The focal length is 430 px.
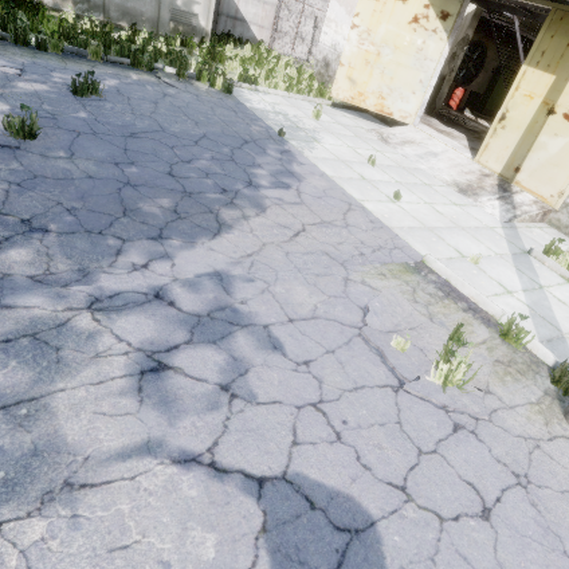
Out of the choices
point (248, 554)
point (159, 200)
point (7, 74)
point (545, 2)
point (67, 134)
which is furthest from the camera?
point (545, 2)

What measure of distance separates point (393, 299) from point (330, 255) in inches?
44.7

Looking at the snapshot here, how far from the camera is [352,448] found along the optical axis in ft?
11.1

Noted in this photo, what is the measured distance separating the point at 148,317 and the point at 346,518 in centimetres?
241

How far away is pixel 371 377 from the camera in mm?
4118

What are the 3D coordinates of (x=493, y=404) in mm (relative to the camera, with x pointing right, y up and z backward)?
(2163, -1240, -4240)

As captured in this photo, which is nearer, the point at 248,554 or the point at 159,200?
the point at 248,554

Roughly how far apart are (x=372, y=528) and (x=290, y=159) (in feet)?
24.1

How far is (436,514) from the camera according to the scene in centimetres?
308

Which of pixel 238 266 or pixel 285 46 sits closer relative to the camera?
pixel 238 266

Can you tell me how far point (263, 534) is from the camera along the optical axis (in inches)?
106

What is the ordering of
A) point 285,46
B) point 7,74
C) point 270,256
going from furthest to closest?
point 285,46 → point 7,74 → point 270,256

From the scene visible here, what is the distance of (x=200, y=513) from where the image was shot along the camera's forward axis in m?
2.72

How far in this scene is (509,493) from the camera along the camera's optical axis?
11.1ft

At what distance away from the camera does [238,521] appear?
2.73 meters

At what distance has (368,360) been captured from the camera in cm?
432

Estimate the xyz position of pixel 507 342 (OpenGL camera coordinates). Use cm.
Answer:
(289, -75, -529)

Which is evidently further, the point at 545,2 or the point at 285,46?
the point at 285,46

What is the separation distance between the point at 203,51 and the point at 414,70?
6.79 m

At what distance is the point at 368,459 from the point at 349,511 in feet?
1.60

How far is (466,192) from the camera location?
10.4 meters

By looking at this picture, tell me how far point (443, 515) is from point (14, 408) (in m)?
3.11

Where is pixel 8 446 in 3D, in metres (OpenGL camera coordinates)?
(-1.69, -1.01, -2.81)
